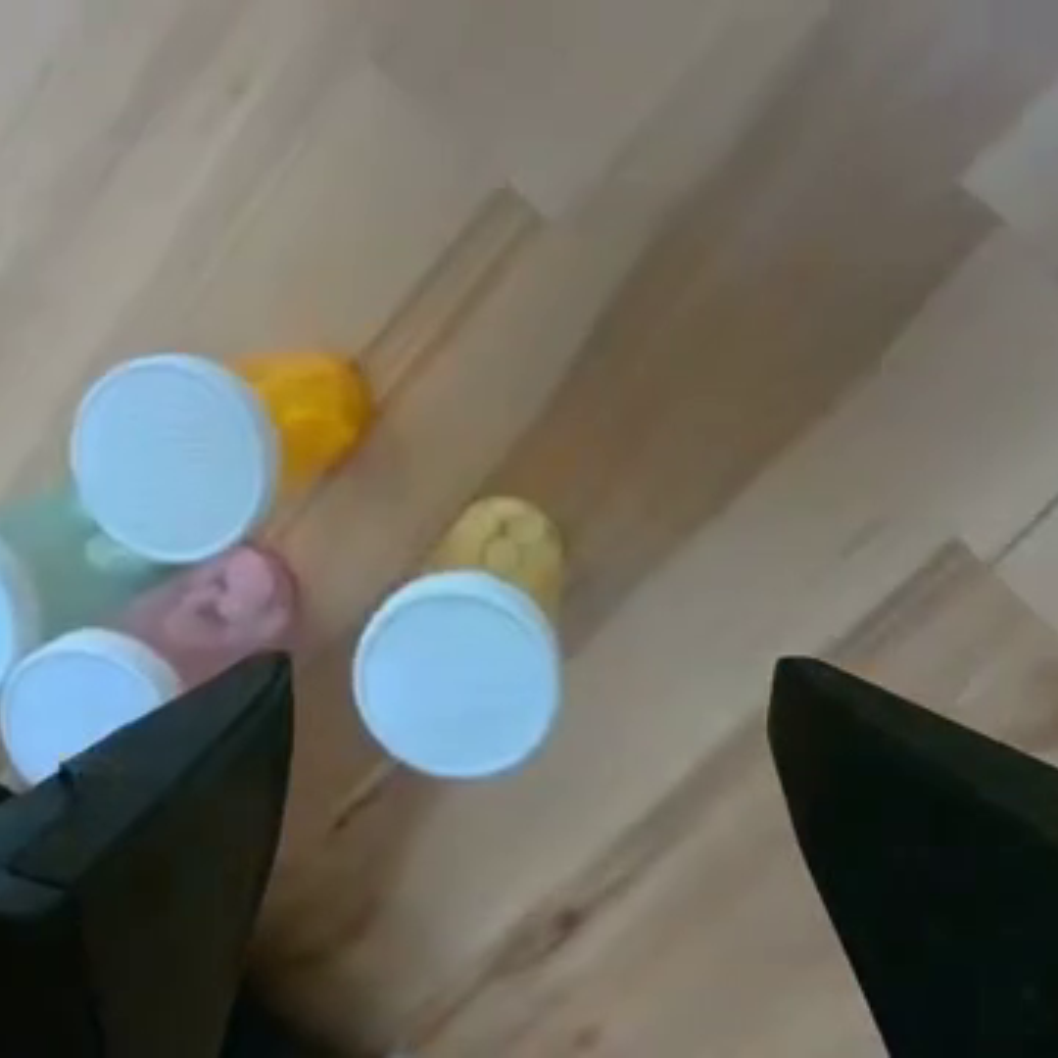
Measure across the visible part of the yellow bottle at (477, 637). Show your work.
True size ≈ 2.5 cm
Edge pixels: (362, 637), (553, 637)
Size in the image = 553 - 362 = 191 px
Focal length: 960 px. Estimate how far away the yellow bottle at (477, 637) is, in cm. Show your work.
Distance from the camera = focal length * true size / size in the image = 960 * 2.5 / 191 = 12.6 cm
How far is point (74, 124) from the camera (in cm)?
17.6
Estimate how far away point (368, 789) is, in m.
0.204
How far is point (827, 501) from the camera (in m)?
0.174
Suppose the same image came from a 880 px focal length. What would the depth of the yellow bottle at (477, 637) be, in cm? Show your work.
Distance from the camera = focal length * true size / size in the image = 880 * 2.5 / 191 = 11.5 cm
